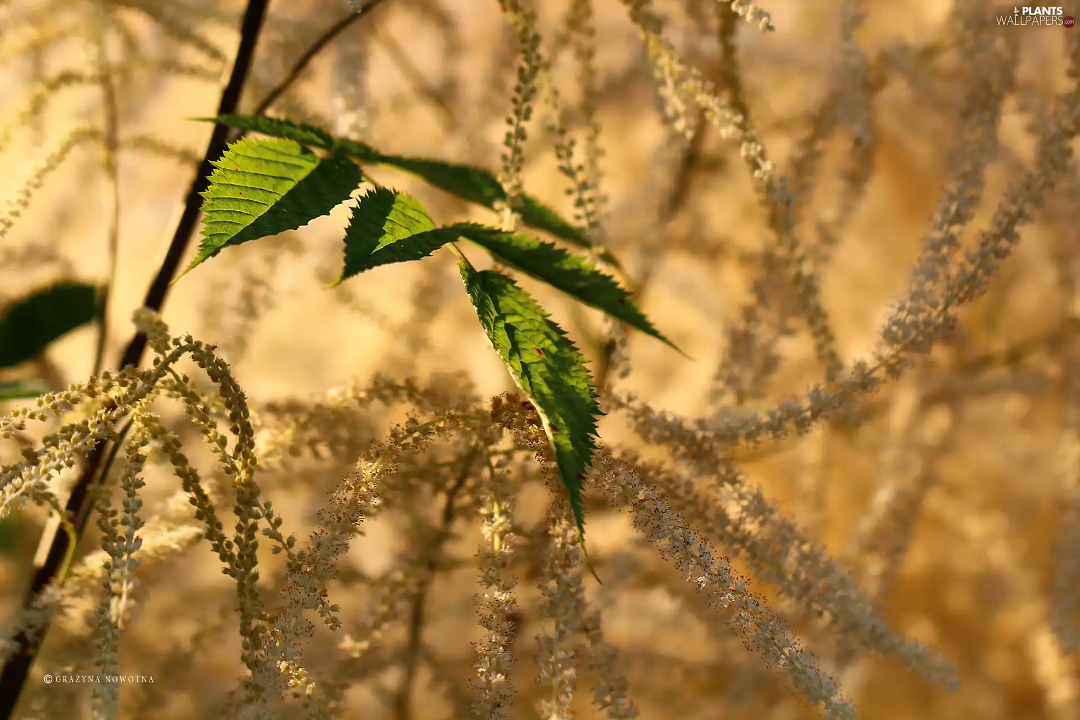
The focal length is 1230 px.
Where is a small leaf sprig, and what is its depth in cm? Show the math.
Location: (406, 235)
Opposite edges: (199, 119), (674, 347)
Apparent size = √((674 - 199)² + (347 - 119)²) = 527 px
Actual size ≈ 15.0 cm
Distance from the camera = focal length × actual size / apparent size = 1230 × 15.0 / 527 = 35.0 cm
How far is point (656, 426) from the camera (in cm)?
40.6
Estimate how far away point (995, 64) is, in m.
0.482
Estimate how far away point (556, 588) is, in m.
0.366
